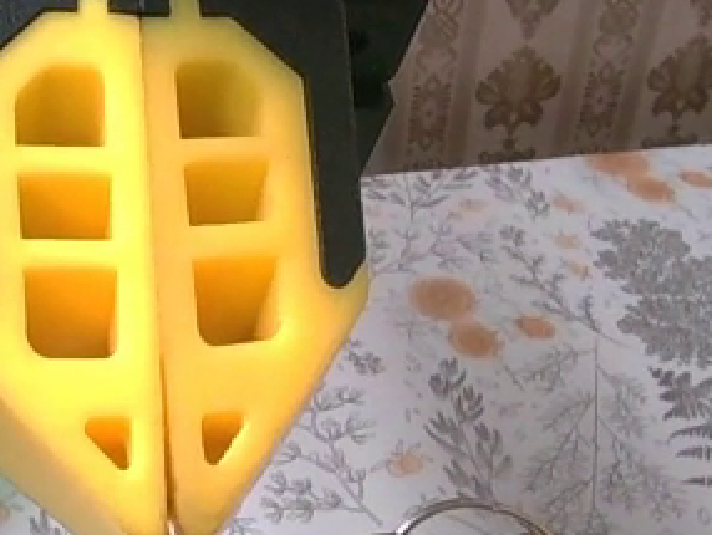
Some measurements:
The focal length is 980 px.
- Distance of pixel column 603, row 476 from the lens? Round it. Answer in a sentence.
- I'd say 50 centimeters.
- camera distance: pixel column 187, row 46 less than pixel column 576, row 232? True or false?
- true
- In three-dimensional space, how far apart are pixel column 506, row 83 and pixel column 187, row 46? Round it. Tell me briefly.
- About 69 centimeters apart.
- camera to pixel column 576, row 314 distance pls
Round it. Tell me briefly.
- About 60 centimeters from the camera.
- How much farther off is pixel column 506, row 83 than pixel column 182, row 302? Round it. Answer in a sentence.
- I'd say 68 centimeters.
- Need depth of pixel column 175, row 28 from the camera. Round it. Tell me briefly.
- Roughly 11 centimeters from the viewpoint.
